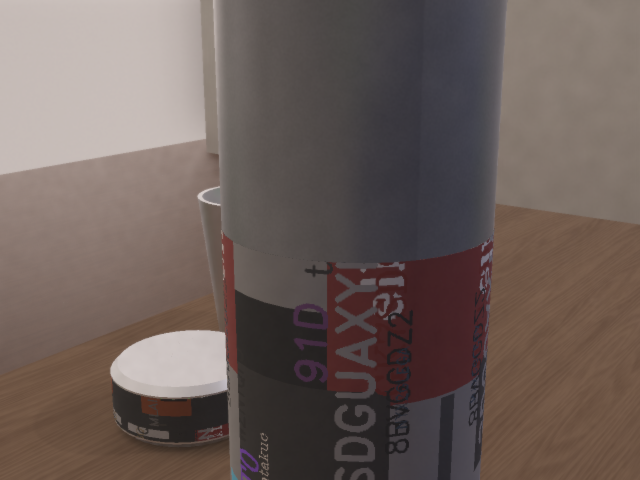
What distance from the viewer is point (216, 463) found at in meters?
0.41

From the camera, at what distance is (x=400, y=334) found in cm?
22.8

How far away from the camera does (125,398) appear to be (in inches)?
16.74

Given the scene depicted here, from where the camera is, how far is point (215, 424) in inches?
16.64

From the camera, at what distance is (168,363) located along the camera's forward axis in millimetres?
444

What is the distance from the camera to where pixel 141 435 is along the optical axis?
1.393 feet

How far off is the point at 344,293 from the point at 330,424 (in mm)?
41

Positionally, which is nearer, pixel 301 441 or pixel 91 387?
pixel 301 441

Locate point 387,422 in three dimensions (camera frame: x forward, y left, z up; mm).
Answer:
(235, -20, -53)

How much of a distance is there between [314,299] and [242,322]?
3.1 cm

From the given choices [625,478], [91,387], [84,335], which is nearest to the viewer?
[625,478]

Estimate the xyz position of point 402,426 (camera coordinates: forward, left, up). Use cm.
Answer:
(23.6, -2.4, -5.5)

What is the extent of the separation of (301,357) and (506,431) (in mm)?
245

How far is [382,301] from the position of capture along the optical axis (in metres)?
0.22

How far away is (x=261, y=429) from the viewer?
248mm

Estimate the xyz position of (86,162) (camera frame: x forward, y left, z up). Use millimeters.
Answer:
(5466, 1587, 527)

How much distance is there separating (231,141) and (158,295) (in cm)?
273.0

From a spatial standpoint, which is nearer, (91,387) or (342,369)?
(342,369)

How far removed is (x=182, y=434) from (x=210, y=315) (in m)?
0.20

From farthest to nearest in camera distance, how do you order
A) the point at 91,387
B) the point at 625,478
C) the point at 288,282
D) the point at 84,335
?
the point at 84,335 > the point at 91,387 > the point at 625,478 > the point at 288,282

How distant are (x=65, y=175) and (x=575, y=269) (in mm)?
4704

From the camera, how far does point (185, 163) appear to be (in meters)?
5.42
